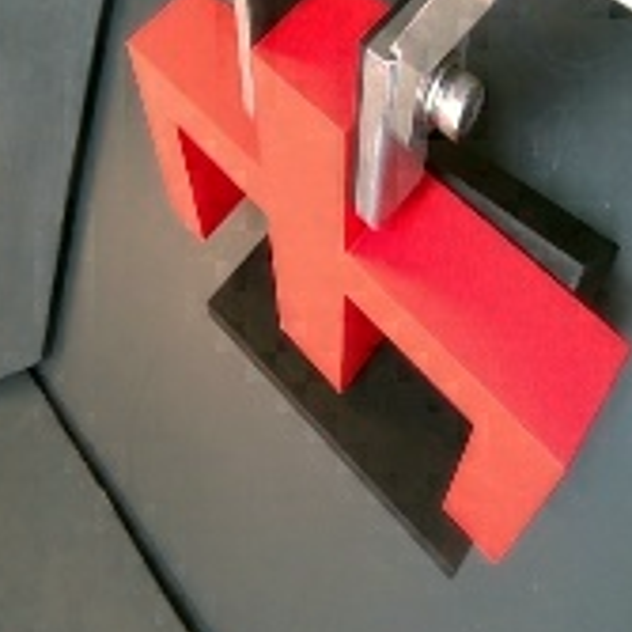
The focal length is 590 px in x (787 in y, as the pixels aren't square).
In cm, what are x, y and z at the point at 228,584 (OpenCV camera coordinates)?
(-4.4, 10.2, 30.5)

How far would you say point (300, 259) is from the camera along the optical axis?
0.169 m

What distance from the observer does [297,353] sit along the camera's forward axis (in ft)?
0.731

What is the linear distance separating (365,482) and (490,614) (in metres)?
0.064

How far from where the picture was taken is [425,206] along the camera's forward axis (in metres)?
0.156

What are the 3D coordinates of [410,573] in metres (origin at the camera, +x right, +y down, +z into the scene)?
(0.037, 0.076, 0.240)

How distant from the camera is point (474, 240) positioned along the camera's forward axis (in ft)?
0.499

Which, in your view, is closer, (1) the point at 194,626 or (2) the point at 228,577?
(2) the point at 228,577

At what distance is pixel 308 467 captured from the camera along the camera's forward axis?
265 millimetres

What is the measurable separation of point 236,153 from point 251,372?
0.126m

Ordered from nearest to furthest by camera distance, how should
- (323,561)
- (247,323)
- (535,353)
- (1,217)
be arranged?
(535,353) → (247,323) → (323,561) → (1,217)

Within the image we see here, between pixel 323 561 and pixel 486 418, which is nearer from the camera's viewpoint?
pixel 486 418

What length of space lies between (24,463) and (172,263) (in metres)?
0.156

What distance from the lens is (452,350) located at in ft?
0.460

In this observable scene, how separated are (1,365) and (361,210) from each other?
1.064 feet

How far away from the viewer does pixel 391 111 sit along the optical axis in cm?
11.3

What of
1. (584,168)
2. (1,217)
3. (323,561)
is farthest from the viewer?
(1,217)

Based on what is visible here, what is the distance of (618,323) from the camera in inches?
7.25

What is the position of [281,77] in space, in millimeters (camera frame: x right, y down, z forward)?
(-8, -41, 131)

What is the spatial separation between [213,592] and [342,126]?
0.790 feet

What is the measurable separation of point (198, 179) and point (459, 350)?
111 mm

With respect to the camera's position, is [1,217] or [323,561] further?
[1,217]

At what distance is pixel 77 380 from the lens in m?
0.371
